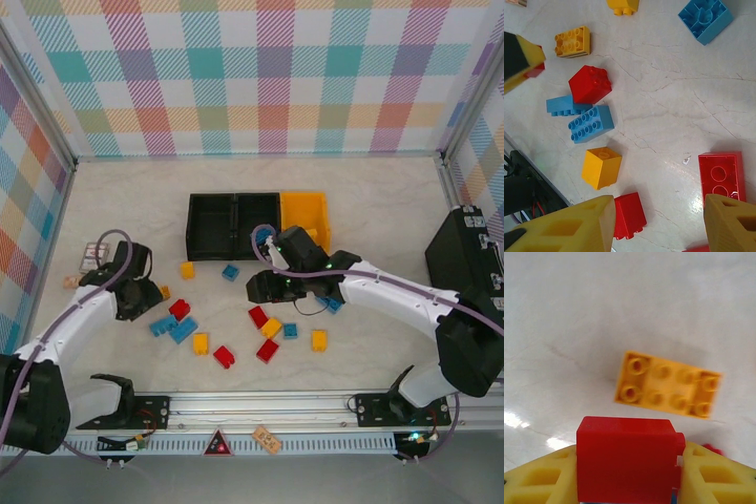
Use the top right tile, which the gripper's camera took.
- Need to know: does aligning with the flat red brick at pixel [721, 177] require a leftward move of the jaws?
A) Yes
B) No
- B
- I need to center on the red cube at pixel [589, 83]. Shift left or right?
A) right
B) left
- B
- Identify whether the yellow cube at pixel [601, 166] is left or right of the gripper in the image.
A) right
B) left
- B
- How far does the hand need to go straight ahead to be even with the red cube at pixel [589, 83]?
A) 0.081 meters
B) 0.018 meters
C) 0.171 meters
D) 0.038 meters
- C
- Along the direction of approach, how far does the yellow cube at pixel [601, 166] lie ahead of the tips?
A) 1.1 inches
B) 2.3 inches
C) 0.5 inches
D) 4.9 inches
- D
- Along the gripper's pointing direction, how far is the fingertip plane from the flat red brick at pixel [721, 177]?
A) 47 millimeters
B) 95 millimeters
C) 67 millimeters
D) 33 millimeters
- C
